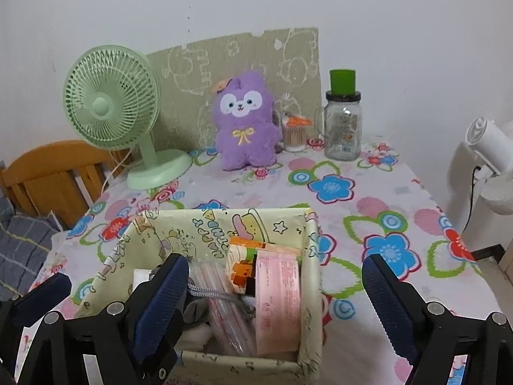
Can you estimate how wide the purple plush toy actually is? A rough figure will do.
Answer:
127 millimetres
Find the distance between the box and the camera. A rough figure will do.
Answer:
262 millimetres
Estimate the distance that separates the purple plush toy at x=248, y=134 and the pink packet at x=277, y=326. A rough figure will do.
Answer:
395 millimetres
Could you estimate how far the pink packet is from the camera? A rough figure will do.
Answer:
191 millimetres
What's the range from the camera to the purple plush toy? A rough figure will do.
Answer:
506 millimetres
